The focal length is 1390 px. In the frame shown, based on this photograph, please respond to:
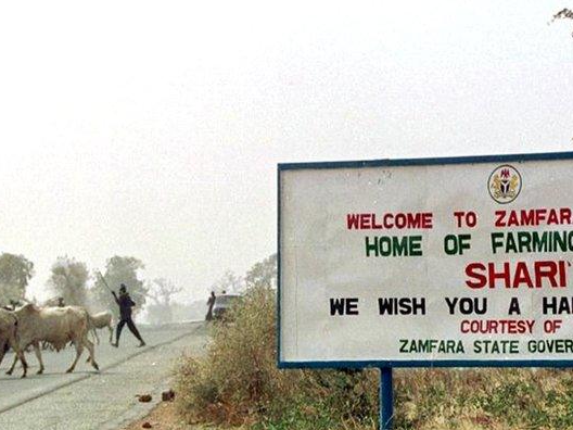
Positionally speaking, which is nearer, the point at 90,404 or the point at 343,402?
the point at 343,402

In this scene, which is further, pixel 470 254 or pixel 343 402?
pixel 343 402

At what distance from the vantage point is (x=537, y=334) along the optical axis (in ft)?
33.0

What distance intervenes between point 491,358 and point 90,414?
9.16 metres

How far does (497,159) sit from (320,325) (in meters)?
1.79

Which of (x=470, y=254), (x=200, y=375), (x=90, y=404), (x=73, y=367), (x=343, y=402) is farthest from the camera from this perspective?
(x=73, y=367)

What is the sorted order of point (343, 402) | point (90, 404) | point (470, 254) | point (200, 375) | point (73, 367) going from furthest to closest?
point (73, 367), point (90, 404), point (200, 375), point (343, 402), point (470, 254)

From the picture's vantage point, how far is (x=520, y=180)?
10117mm

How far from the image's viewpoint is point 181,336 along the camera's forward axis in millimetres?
60052

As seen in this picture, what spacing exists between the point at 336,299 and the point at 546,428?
101 inches

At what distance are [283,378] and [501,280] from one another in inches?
227

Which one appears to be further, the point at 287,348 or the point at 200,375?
the point at 200,375

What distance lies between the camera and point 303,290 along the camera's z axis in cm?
1042

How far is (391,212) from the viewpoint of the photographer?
10.3 meters

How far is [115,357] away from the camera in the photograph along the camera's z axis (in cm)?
3809

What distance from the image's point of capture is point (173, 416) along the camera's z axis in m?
17.3

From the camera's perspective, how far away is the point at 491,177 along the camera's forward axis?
33.4ft

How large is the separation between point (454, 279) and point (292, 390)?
4.95 meters

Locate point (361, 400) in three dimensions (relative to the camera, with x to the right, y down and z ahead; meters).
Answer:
(0.74, 1.81, 13.56)

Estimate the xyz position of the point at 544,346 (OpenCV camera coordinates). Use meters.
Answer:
(1.84, 0.94, 10.01)

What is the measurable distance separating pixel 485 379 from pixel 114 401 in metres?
6.37

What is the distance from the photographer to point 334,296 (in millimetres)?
10397

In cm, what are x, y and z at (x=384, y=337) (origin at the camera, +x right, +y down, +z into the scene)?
(73, 90, 1030)
